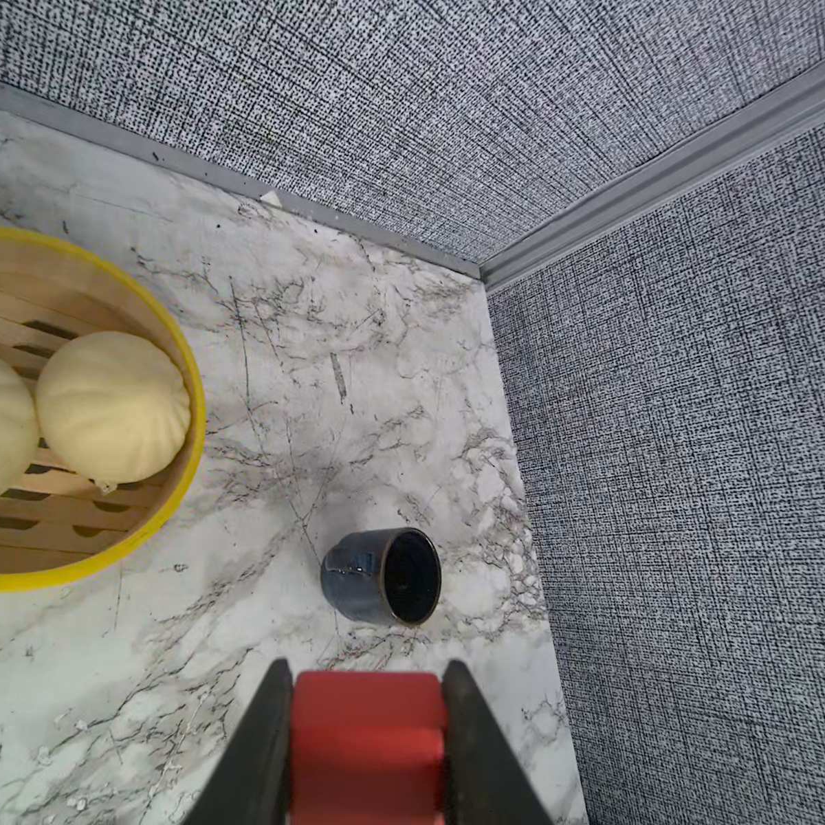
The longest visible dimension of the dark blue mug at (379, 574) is 9.3 centimetres.
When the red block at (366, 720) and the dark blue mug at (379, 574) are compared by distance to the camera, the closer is the red block.
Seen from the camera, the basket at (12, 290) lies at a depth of 25.0 centimetres.
